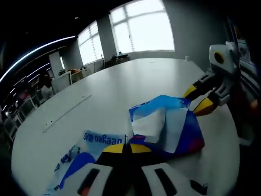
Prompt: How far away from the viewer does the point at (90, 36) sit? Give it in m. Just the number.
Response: 2.71

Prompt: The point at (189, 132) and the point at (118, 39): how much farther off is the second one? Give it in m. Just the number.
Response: 2.13

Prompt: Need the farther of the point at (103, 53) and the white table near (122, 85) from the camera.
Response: point at (103, 53)

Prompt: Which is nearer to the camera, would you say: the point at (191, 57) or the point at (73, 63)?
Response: point at (191, 57)

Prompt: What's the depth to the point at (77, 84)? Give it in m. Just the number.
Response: 0.73

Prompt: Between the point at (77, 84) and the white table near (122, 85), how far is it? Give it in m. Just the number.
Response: 0.59

